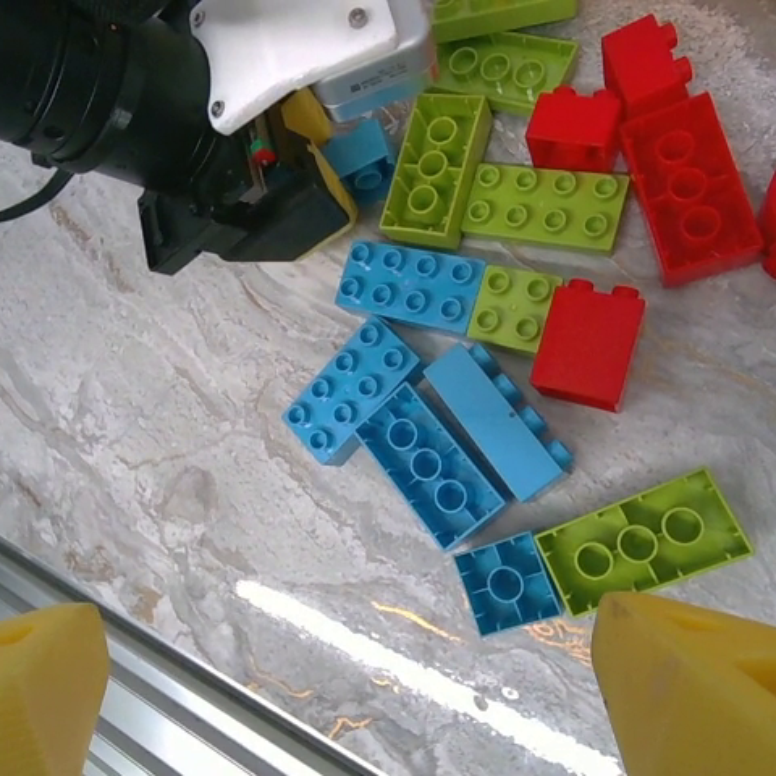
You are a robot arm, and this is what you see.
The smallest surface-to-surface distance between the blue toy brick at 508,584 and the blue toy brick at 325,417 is 6 cm.
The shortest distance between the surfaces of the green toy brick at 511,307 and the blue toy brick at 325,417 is 2 cm.
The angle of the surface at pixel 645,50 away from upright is 88 degrees.
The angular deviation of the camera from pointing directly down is 22 degrees.
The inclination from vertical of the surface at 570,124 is 87 degrees.
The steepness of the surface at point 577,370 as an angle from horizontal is 0 degrees.
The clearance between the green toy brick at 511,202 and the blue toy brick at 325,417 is 5 cm.
